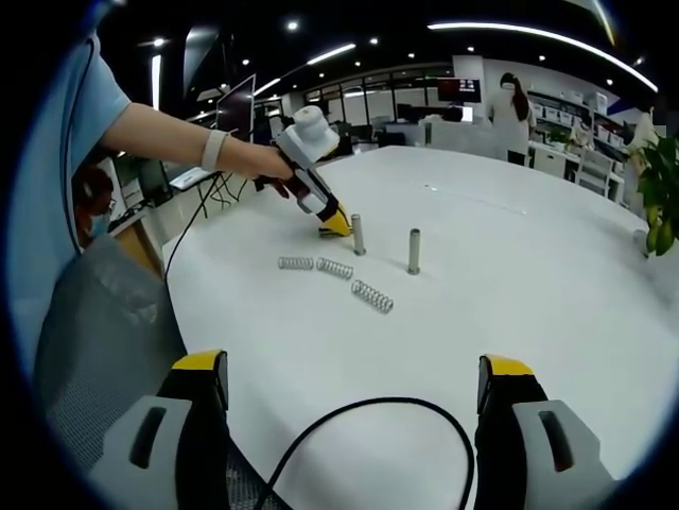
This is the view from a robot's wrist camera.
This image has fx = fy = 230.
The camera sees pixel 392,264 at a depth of 29.3 cm.
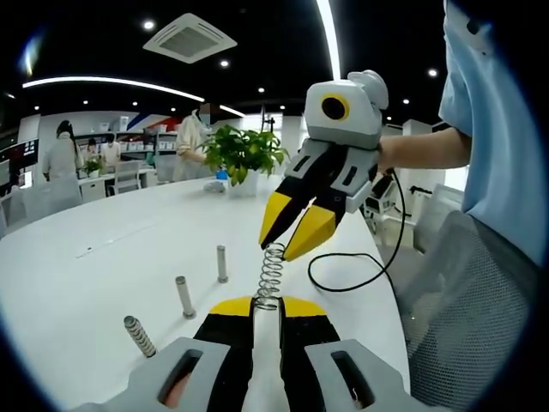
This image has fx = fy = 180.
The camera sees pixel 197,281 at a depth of 24.6 cm.
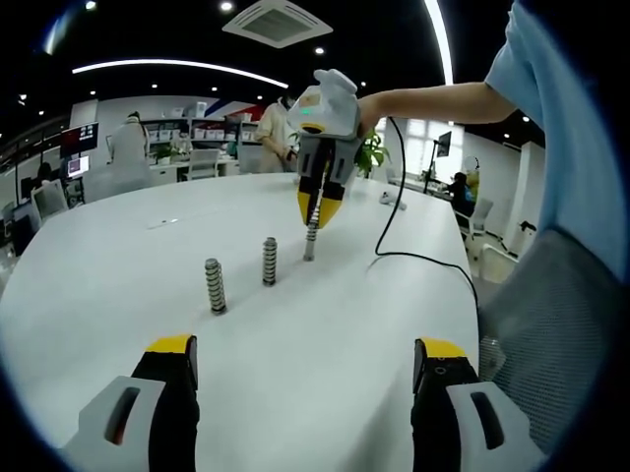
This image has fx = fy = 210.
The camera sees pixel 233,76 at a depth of 372.0 cm.
